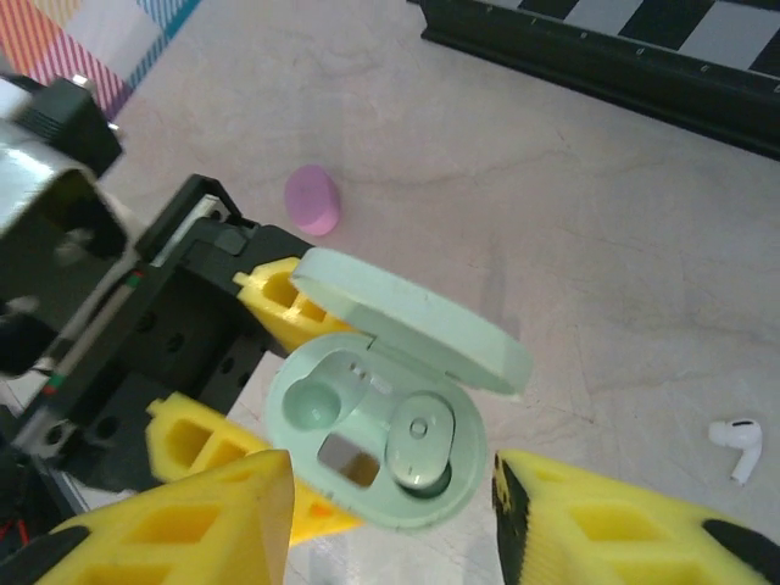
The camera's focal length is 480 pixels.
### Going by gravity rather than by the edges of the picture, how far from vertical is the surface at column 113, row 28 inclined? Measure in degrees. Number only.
0

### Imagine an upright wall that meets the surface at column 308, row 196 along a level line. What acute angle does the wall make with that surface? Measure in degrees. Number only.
89

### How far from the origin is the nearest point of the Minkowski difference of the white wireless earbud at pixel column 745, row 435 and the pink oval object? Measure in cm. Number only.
28.0

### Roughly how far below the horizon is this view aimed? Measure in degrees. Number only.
60

